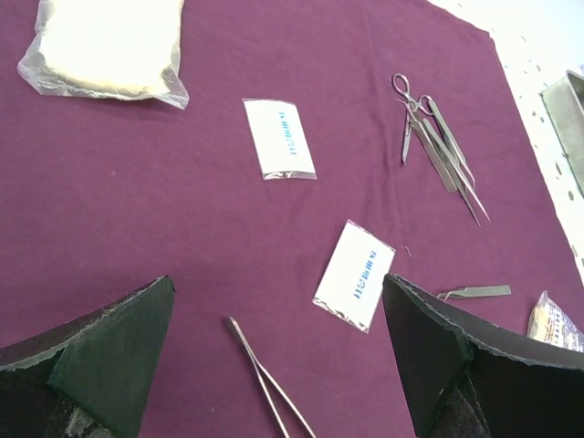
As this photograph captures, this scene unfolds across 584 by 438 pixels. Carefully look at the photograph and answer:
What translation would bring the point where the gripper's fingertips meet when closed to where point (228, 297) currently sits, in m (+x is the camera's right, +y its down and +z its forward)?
(-0.035, 0.022, 0.071)

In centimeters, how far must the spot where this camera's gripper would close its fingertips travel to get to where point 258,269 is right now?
8.9

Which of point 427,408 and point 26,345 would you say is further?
point 427,408

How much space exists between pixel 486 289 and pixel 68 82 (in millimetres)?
374

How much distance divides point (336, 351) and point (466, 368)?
6.78 inches

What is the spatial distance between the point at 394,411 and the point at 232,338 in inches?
5.09

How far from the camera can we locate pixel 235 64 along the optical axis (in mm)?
289

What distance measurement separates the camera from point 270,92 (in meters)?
0.296

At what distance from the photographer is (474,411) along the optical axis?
76 millimetres

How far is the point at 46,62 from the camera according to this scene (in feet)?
0.654

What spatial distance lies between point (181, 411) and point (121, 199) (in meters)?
0.123

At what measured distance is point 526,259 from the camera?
0.396m

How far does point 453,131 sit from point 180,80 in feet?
1.045

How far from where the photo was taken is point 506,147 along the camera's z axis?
46.9 centimetres

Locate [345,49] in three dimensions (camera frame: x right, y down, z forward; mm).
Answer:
(49, -179, 368)

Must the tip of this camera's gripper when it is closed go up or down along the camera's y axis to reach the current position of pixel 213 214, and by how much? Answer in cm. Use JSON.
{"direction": "up", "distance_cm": 2.9}

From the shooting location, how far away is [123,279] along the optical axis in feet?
0.637

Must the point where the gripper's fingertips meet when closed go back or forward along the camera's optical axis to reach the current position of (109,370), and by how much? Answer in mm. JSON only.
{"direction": "back", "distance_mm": 53}

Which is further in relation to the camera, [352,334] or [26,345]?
[352,334]

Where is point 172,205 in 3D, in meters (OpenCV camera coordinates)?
(-0.078, -0.010, 0.222)

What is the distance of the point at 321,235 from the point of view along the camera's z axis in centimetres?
26.9

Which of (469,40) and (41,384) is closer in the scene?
(41,384)

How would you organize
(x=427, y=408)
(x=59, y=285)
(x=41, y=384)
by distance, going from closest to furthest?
(x=41, y=384) → (x=427, y=408) → (x=59, y=285)

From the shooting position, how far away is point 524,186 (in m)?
0.454

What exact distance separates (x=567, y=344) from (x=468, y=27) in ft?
1.535

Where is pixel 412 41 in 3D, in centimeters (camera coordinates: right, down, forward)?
(14.5, -22.7, 44.5)

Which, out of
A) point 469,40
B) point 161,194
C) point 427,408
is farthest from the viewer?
point 469,40
